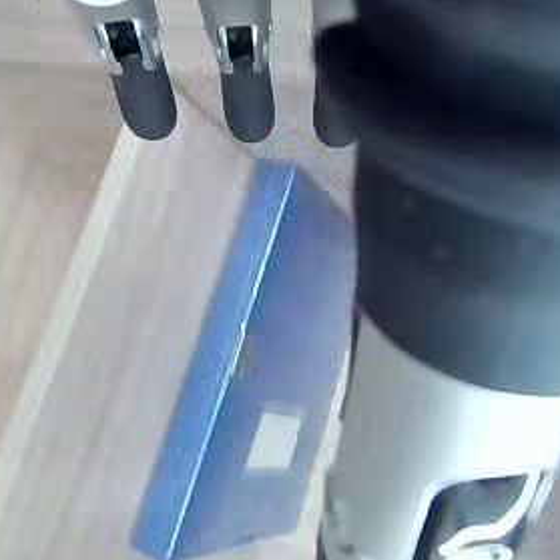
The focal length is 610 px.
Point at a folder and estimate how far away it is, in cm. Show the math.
Position in the image: (227, 414)
Edge pixels: (205, 552), (325, 190)
Size in pixels = √((325 − 205)² + (552 − 190)²) = 381 px
Real size ≈ 28.9 cm
Distance = focal length × real size ÷ size in pixels = 610 × 28.9 ÷ 381 = 46.3 cm
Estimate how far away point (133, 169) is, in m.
0.360
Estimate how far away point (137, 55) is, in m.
0.148
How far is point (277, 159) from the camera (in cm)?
46.1
